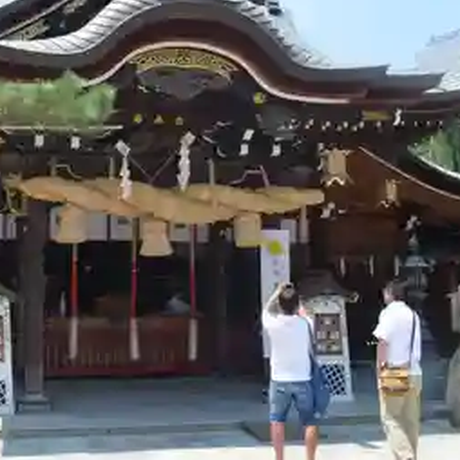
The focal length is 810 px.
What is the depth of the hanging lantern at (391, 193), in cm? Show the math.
Edge pixels: (389, 178), (389, 208)
True size ≈ 39.2 cm
Apparent size = 208 − 178 = 30 px
Depth = focal length × true size ÷ apparent size = 810 × 39.2 ÷ 30 = 1058.4 cm
